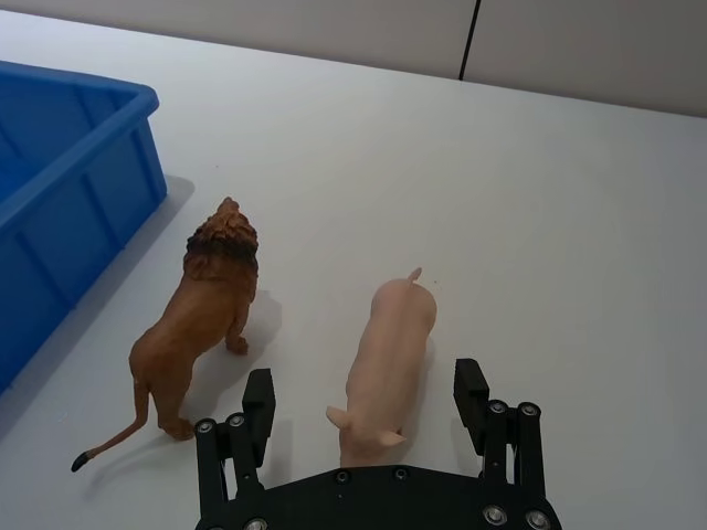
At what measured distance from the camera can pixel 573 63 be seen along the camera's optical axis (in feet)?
1.50

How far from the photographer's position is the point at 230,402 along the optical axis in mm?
203

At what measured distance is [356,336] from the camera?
23.4 cm

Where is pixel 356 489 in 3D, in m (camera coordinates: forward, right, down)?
(0.107, 0.000, 0.055)

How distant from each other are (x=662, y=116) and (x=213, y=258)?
49.6 cm

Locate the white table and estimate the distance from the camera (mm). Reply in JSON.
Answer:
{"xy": [551, 221], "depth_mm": 317}

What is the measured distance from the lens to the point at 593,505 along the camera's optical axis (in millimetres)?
185

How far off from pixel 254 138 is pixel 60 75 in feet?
0.45

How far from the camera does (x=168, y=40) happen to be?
1.594 feet

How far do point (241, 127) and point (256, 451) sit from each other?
299 millimetres

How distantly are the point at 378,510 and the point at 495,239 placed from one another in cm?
23.0

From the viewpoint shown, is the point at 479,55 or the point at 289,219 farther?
the point at 479,55

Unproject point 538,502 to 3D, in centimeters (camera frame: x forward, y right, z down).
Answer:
(10.1, 4.3, 5.6)

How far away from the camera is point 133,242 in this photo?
26.8 cm

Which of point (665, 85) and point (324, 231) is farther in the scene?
point (665, 85)

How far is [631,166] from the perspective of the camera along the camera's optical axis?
0.38m

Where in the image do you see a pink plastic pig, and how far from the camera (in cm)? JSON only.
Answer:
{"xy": [389, 342], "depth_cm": 18.1}

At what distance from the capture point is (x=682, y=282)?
0.28 m

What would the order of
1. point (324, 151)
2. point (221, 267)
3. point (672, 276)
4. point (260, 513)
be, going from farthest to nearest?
1. point (324, 151)
2. point (672, 276)
3. point (221, 267)
4. point (260, 513)
